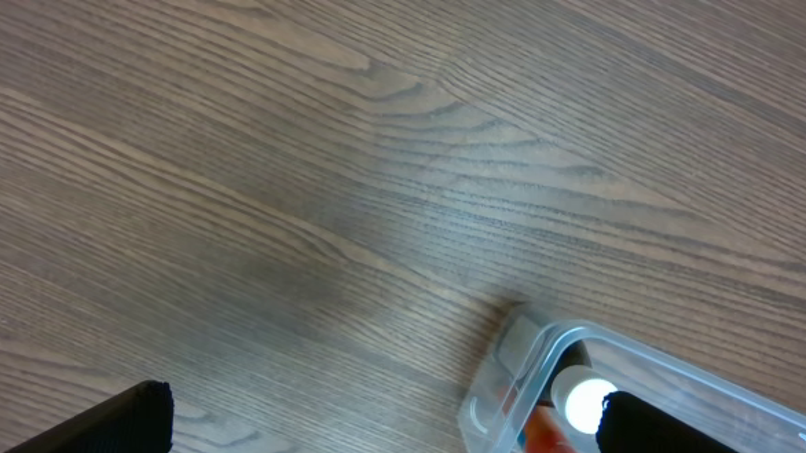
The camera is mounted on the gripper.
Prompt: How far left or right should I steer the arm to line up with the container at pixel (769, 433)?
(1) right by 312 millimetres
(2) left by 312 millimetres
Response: (1)

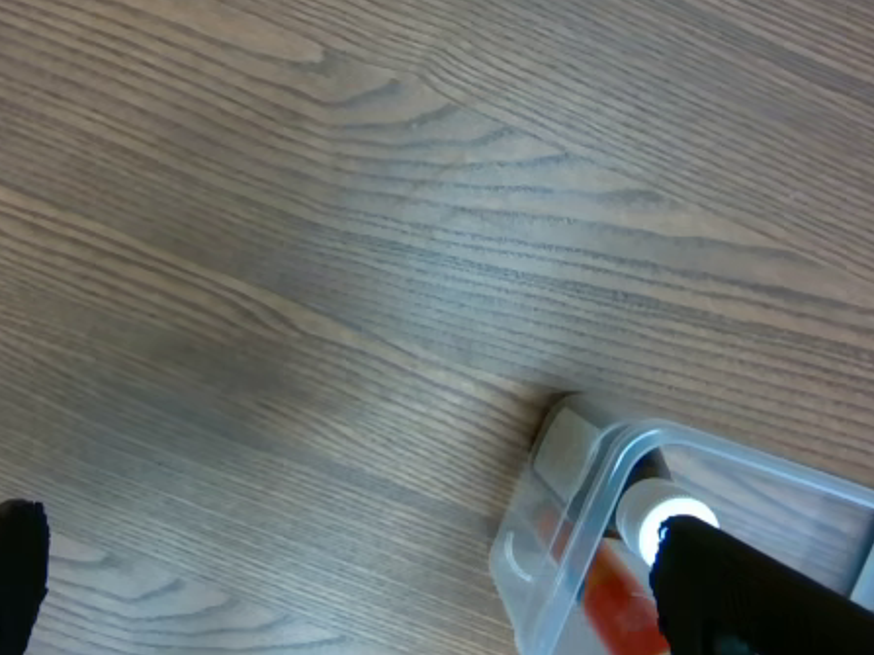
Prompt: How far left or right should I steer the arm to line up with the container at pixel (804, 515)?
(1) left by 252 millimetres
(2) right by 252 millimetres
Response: (2)

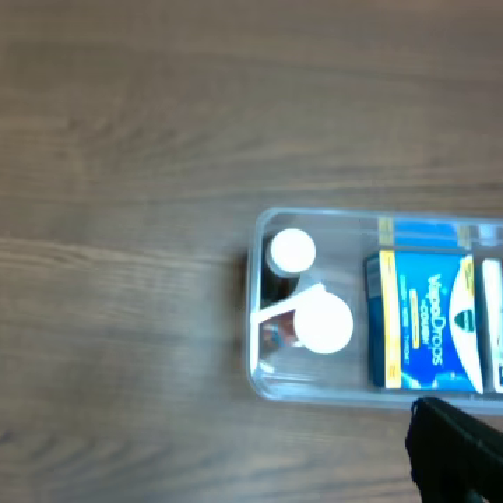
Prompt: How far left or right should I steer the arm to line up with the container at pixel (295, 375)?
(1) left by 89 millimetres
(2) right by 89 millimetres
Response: (2)

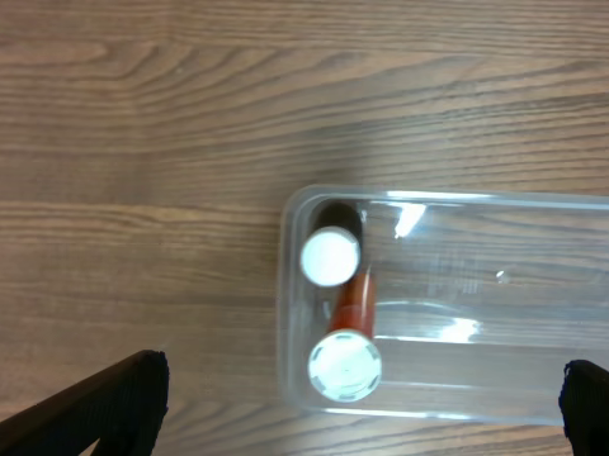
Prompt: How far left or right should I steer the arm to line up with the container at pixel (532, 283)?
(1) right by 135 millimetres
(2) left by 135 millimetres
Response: (1)

